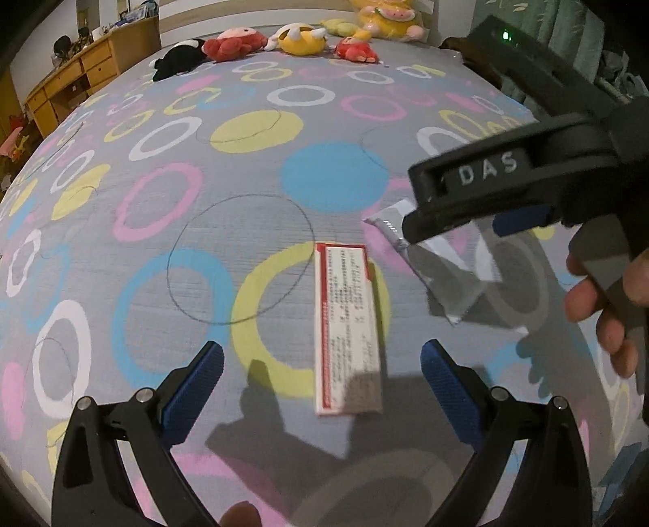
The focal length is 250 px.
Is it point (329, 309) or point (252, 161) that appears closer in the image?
point (329, 309)

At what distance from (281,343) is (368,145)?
22.4 centimetres

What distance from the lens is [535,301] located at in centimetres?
16.8

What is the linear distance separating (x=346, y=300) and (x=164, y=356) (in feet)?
0.39

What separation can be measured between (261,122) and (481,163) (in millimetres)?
278

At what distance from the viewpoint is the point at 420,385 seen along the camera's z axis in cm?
13.5

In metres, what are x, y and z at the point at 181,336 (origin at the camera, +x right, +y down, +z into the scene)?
(-0.089, 0.041, 0.137)

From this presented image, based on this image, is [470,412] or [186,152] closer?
[470,412]

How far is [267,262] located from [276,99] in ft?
0.94

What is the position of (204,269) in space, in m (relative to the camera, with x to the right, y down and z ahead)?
(-0.082, -0.002, 0.161)

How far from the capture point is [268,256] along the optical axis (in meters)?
0.17

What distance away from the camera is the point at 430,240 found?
0.565 ft

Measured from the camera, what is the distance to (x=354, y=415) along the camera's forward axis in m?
0.12

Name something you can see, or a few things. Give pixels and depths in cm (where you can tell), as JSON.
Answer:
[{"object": "clear plastic wrapper", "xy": [441, 276]}, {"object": "flat red-and-white box", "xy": [348, 328], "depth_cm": 12.8}, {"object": "wooden desk", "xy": [77, 81]}, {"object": "curtain", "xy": [568, 24]}, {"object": "bed sheet", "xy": [252, 226], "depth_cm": 18.1}]

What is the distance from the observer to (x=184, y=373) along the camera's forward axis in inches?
3.17

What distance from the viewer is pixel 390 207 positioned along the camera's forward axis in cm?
18.6

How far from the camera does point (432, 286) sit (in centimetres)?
16.2

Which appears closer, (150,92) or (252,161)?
(252,161)
